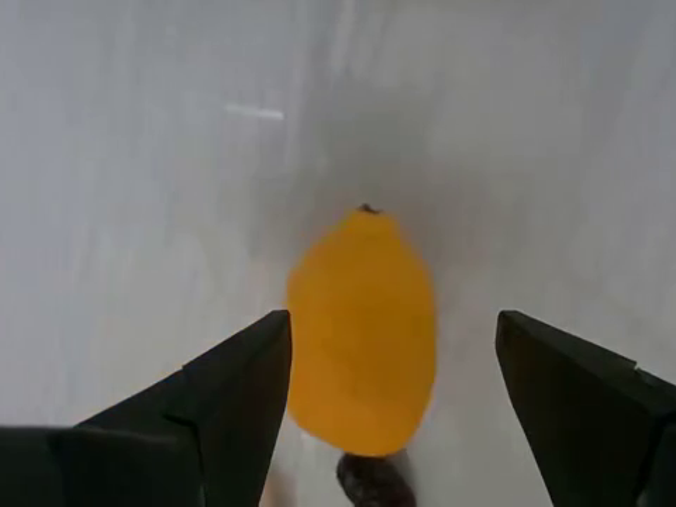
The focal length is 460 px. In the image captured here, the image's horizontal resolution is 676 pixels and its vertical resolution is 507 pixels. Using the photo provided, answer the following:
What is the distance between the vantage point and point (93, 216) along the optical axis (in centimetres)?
15.8

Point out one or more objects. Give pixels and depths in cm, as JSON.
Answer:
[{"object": "orange fruit", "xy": [362, 331], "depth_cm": 11.7}]

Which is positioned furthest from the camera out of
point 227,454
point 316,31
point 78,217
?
point 78,217

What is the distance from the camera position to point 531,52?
0.443ft

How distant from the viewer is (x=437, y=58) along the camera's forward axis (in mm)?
137

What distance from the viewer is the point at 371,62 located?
13.9 centimetres

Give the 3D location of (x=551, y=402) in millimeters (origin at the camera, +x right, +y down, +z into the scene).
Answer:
(41, 29, 86)

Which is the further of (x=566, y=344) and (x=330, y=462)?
(x=330, y=462)

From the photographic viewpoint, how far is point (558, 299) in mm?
154

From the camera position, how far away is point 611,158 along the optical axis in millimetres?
141

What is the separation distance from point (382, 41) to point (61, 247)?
0.421ft

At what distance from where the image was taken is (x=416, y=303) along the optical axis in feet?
0.401

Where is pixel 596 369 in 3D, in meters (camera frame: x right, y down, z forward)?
(0.043, 0.019, 0.073)

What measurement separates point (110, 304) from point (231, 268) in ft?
0.155

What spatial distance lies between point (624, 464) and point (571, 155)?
0.338 ft

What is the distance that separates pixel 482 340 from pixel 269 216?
86 mm

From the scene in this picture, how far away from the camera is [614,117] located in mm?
138

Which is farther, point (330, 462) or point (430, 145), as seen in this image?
point (330, 462)
